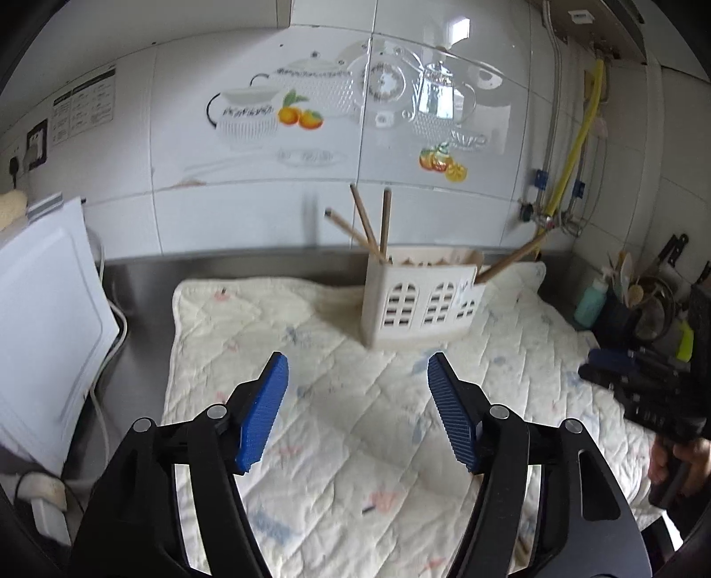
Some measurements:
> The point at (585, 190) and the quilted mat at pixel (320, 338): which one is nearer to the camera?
quilted mat at pixel (320, 338)
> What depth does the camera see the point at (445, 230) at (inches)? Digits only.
19.3
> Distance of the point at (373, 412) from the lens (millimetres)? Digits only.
308
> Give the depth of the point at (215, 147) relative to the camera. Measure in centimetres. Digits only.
31.9
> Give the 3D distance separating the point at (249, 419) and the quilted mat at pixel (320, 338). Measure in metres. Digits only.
0.346
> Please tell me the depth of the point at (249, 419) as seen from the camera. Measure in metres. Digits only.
0.071
